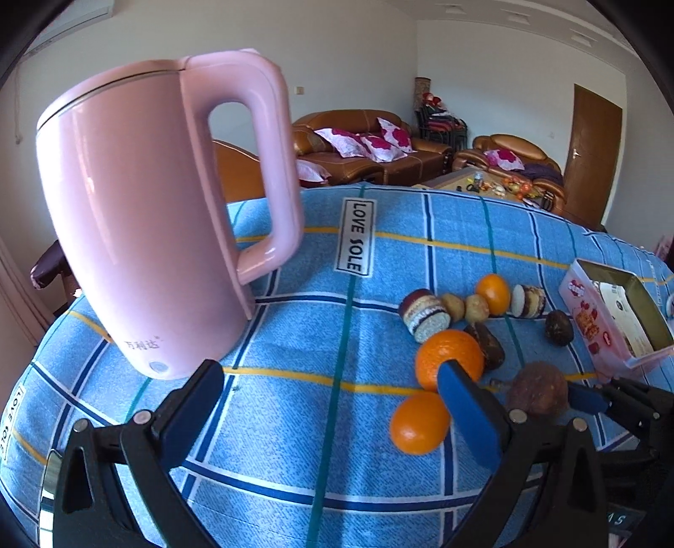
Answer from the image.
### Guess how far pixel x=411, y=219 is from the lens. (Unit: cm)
I'd estimate 26.4cm.

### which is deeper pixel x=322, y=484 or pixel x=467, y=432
Pixel x=322, y=484 is further away.

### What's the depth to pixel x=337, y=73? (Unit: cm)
I'd estimate 212.7cm.

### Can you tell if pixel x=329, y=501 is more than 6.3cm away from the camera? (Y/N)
Y

